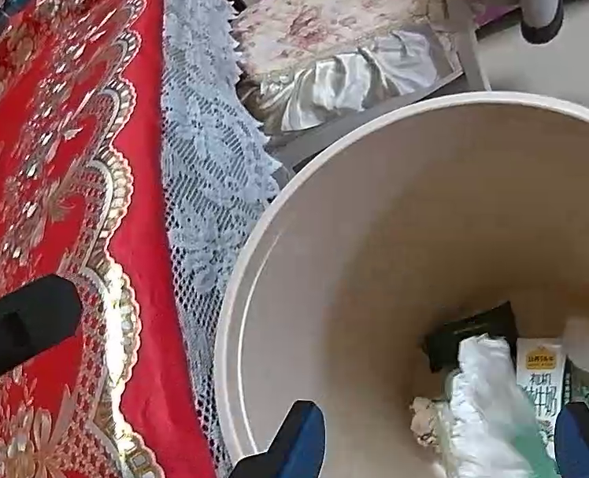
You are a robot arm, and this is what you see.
1. the spot at pixel x=382, y=240 further from lens than the spot at pixel x=194, y=367
Yes.
2. the spot at pixel x=467, y=441 further from lens than the spot at pixel x=546, y=76
No.
3. the spot at pixel x=407, y=248 further from lens than the spot at pixel x=404, y=351
No.
4. How far off is the spot at pixel x=281, y=139 from whoever took this picture?
~76.0cm.
